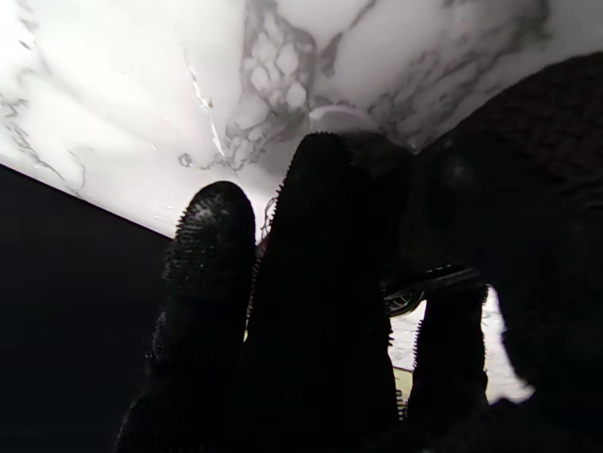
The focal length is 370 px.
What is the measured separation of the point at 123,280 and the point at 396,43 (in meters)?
0.15

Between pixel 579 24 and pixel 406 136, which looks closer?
pixel 579 24

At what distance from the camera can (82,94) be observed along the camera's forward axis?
112 mm

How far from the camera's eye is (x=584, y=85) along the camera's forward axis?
0.257 ft

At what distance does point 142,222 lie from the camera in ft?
0.60

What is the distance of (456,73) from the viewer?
89 millimetres

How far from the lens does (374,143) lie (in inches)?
4.50

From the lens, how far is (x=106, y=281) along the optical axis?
0.17 meters

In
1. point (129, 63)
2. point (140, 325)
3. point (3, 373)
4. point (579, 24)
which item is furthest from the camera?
point (140, 325)

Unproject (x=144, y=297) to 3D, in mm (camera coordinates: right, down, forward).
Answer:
(-72, 33, 180)

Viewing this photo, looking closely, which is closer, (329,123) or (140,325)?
(329,123)

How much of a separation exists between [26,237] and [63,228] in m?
0.01

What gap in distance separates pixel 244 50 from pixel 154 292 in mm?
130

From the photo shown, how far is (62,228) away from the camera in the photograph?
162 millimetres

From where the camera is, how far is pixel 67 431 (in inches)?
5.79

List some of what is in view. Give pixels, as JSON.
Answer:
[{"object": "dark belt", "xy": [432, 281]}]

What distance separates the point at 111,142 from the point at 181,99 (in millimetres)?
38

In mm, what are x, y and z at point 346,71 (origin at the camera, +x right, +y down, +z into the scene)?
(12, -39, 93)
